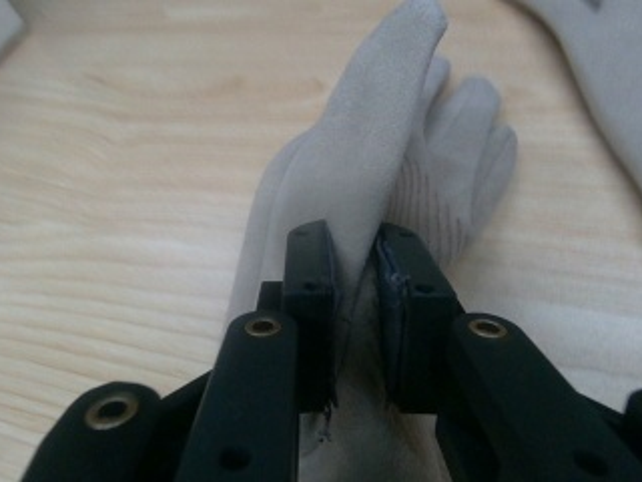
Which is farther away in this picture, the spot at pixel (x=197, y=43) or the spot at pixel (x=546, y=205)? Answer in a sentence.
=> Between the spot at pixel (x=197, y=43) and the spot at pixel (x=546, y=205), the more distant from the lens is the spot at pixel (x=197, y=43).
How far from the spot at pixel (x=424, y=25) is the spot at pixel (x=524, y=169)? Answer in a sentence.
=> The spot at pixel (x=424, y=25) lies at a distance from the spot at pixel (x=524, y=169) of about 2.6 in.
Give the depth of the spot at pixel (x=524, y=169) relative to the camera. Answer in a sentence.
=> The photo places the spot at pixel (x=524, y=169) at a depth of 6.4 in.
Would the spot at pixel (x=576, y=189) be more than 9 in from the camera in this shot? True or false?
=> False
